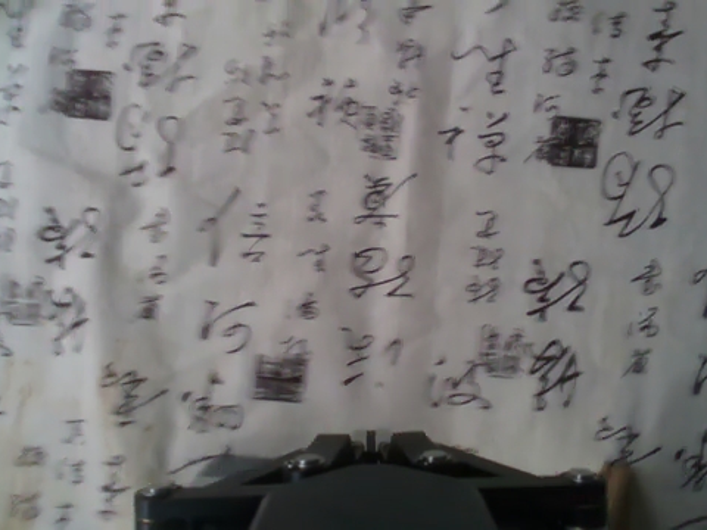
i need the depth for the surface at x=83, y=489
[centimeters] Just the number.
43.3
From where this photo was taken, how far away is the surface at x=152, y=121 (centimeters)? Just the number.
43.0
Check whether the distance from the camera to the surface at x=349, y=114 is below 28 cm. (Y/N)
N
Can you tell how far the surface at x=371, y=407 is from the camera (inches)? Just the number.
16.5
